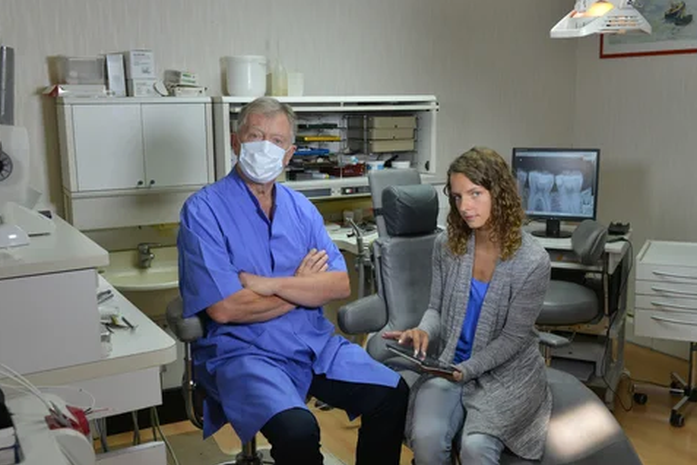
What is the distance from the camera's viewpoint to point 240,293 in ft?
7.29

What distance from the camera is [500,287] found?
2160mm

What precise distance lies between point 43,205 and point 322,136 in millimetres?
1328

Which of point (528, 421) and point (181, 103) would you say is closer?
point (528, 421)

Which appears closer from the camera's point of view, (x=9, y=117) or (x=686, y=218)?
(x=9, y=117)

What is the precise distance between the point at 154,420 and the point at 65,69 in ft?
4.92

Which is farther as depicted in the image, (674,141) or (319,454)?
(674,141)

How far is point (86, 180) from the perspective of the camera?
308cm

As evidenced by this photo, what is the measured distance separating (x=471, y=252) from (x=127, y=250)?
1.85 meters

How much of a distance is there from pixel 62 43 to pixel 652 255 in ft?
8.94

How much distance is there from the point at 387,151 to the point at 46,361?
241 centimetres

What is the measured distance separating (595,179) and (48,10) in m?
2.55

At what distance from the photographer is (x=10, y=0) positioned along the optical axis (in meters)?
3.08

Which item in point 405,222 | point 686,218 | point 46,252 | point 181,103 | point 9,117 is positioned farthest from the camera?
point 686,218

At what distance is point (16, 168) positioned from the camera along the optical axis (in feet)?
5.79

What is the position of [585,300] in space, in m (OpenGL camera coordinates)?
(1.04, -0.30, -3.29)

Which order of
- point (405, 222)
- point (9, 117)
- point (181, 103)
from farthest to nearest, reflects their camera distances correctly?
point (181, 103) > point (405, 222) > point (9, 117)

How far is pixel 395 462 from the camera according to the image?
2.27 m

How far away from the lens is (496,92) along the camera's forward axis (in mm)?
4418

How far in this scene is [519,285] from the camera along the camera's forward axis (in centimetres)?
215

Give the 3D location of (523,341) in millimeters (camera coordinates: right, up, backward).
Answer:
(504, -313, -2159)

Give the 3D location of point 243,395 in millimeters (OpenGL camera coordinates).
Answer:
(-295, -458, -2111)

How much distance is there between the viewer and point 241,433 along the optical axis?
2.10m
